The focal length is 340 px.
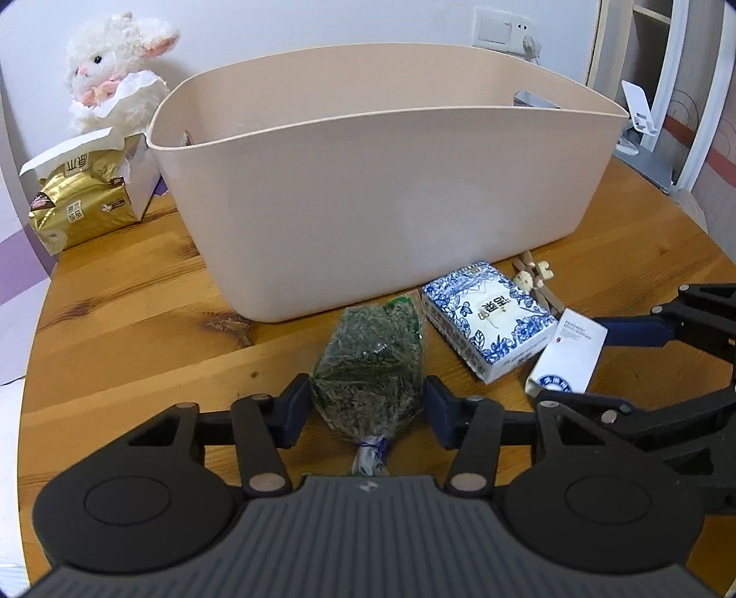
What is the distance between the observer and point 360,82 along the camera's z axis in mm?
274

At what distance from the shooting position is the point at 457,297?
0.575 ft

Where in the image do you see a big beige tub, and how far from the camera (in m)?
(391, 193), 0.140 m

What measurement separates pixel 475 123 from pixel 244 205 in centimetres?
9.8

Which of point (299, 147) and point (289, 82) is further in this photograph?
point (289, 82)

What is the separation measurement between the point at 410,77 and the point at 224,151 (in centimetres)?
26.3

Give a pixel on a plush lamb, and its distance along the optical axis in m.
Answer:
(115, 69), 0.241 m

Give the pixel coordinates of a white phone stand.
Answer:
(640, 111)

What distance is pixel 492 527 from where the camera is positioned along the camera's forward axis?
46mm

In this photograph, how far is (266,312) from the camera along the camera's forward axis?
181mm

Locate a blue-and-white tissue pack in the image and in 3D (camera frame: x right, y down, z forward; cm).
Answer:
[488, 318], at (5.8, 0.9, 16.0)

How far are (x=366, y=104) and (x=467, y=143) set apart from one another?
20.6cm

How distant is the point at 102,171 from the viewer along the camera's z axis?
239mm

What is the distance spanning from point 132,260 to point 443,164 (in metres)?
0.257

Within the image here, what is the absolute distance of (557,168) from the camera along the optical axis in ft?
0.536

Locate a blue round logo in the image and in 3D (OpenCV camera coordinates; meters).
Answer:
(554,382), at (0.094, 0.042, 0.152)

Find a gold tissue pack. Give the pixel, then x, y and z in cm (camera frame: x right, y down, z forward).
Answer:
(83,198), at (-27.7, -9.8, 23.7)

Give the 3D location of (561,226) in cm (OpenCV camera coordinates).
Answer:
(14.2, -5.4, 22.0)

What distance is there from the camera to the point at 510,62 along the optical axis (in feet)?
0.837

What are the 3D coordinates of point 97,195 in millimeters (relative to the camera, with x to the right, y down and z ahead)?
(-257, -99, 240)

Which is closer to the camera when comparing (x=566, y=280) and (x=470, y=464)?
(x=470, y=464)

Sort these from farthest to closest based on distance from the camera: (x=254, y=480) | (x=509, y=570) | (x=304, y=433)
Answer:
1. (x=304, y=433)
2. (x=254, y=480)
3. (x=509, y=570)

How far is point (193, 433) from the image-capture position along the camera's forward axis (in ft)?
0.255
